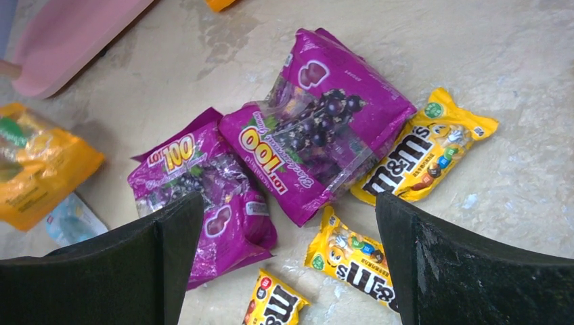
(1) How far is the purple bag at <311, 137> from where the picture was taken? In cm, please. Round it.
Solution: Depth: 24 cm.
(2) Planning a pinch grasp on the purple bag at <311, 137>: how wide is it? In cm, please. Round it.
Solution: Around 14 cm across.
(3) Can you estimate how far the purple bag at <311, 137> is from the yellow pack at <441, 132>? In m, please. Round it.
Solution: Roughly 0.12 m.
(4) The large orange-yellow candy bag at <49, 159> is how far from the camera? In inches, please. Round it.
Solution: Somewhere near 14 in.
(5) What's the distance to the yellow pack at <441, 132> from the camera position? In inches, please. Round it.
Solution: Roughly 10 in.
